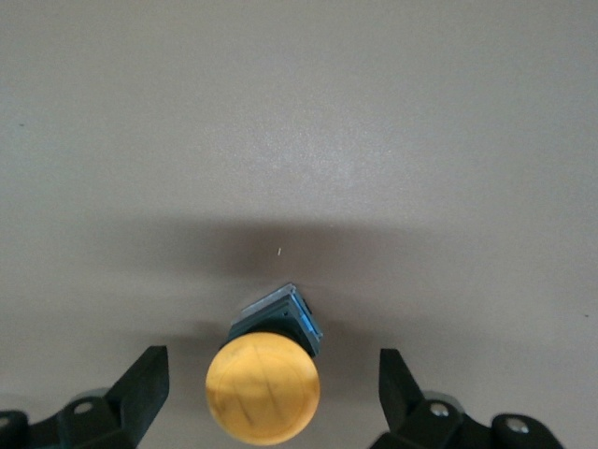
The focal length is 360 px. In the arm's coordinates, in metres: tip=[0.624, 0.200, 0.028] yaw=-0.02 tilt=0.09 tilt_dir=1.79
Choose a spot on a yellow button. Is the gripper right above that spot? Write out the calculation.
Yellow button: pixel (263, 385)
Where the gripper would land: (277, 357)
Offset right in the picture ~ 0.000 m
Offset up in the picture ~ 0.009 m, after correcting for the viewing angle (in raw pixels, the point is below the landing spot)
Picture right, in the arm's axes = (cos(yaw), sin(yaw)) = (cos(-0.02), sin(-0.02)) = (1.000, -0.020)
Picture up, in the arm's axes = (-sin(yaw), cos(yaw)) = (0.020, 1.000)
Move = offset right * picture right + offset up * picture up = 0.000 * (1.000, -0.020) + 0.009 * (0.020, 1.000) = (0.000, 0.009) m
New position = tip + move = (0.624, 0.200) + (0.000, 0.009) = (0.624, 0.209) m
Distance to move = sqrt(0.000**2 + 0.009**2) = 0.009 m
Lined up (within 0.02 m)? 0.009 < 0.02, so yes
